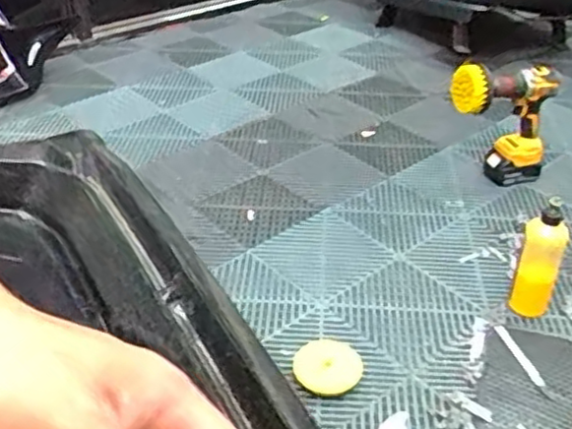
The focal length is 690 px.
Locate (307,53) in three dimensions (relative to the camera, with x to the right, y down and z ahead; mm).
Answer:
(60, -445, 1908)

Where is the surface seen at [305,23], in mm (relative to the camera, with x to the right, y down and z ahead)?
(61, -594, 2142)

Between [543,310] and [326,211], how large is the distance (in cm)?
43.9

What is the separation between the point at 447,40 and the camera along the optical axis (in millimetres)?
1855

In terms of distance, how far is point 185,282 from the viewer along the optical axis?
48.0 cm

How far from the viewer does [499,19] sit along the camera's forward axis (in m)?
1.836

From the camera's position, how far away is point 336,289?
1.136m

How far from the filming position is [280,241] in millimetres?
1251

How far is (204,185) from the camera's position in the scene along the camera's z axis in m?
1.494

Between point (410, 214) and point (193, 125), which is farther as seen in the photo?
point (193, 125)

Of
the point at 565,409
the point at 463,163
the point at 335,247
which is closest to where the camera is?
the point at 565,409

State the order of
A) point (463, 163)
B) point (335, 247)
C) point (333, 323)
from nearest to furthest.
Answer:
point (333, 323), point (335, 247), point (463, 163)

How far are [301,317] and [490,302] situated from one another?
30.1 centimetres

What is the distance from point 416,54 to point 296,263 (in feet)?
2.676

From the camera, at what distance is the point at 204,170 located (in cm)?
153.7

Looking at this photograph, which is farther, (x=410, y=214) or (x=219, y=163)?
(x=219, y=163)

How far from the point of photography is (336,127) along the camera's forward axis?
5.236ft

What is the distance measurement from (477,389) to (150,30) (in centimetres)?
150.8

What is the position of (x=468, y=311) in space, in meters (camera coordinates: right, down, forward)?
(0.287, 0.152, 1.086)

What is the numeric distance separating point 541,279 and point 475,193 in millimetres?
322

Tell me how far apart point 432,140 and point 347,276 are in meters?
0.471

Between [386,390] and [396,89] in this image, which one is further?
[396,89]

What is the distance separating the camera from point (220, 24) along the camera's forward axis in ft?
6.585
